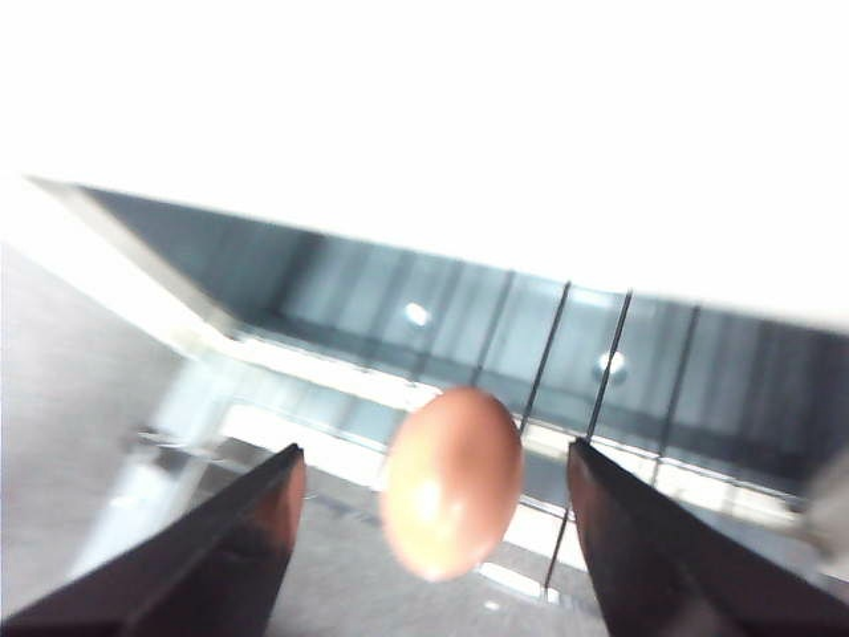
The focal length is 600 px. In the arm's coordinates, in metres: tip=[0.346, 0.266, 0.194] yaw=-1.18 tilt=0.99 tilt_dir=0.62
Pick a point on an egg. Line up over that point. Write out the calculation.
Egg: at (449, 498)
Where the gripper would land: (559, 591)
Offset right in the image ~ -0.015 m
Offset up in the image ~ 0.009 m
Image right, in the arm's axes = (cos(yaw), sin(yaw)) = (cos(-1.18), sin(-1.18)) = (0.381, -0.925)
Image up, in the arm's axes = (-sin(yaw), cos(yaw)) = (0.925, 0.381)
Move = offset right * image right + offset up * image up = -0.015 * (0.381, -0.925) + 0.009 * (0.925, 0.381) = (0.003, 0.017) m
Goal = tip + move = (0.346, 0.266) + (0.003, 0.017) = (0.349, 0.283) m
Length of the move = sqrt(0.003**2 + 0.017**2) = 0.017 m
Lined up already (within 0.02 m)? 0.017 < 0.02, so yes
